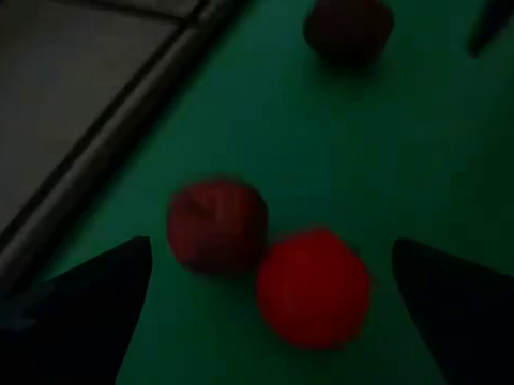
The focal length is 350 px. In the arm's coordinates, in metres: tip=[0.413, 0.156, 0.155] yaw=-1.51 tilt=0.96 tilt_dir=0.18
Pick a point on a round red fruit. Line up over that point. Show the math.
Round red fruit: pixel (314, 288)
Spot straight below the gripper: (296, 328)
Gap right in the picture ≈ 0.011 m
Gap up in the picture ≈ 0.016 m
Picture right, in the arm's axes = (cos(yaw), sin(yaw)) = (cos(-1.51), sin(-1.51)) = (0.061, -0.998)
Picture up, in the arm's axes = (-sin(yaw), cos(yaw)) = (0.998, 0.061)
Move = gap right × picture right + gap up × picture up = 0.011 × (0.061, -0.998) + 0.016 × (0.998, 0.061) = (0.017, -0.010) m
Target = tip + move = (0.413, 0.156) + (0.017, -0.010) = (0.430, 0.146) m
Distance to move = √(0.017² + (-0.010)²) = 0.01972 m
Lined up to begin with (within 0.02 m)? 0.01972 < 0.02, so yes
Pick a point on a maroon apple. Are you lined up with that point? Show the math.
Maroon apple: pixel (217, 224)
Spot straight below the gripper: (296, 328)
Gap right in the picture ≈ -0.040 m
Gap up in the picture ≈ 0.054 m
Picture right, in the arm's axes = (cos(yaw), sin(yaw)) = (cos(-1.51), sin(-1.51)) = (0.061, -0.998)
Picture up, in the arm's axes = (-sin(yaw), cos(yaw)) = (0.998, 0.061)
Move = gap right × picture right + gap up × picture up = -0.040 × (0.061, -0.998) + 0.054 × (0.998, 0.061) = (0.051, 0.043) m
Target = tip + move = (0.413, 0.156) + (0.051, 0.043) = (0.464, 0.199) m
Distance to move = √(0.051² + 0.043²) = 0.067 m
Lined up (within 0.02 m)? 0.067 ≥ 0.02, so no
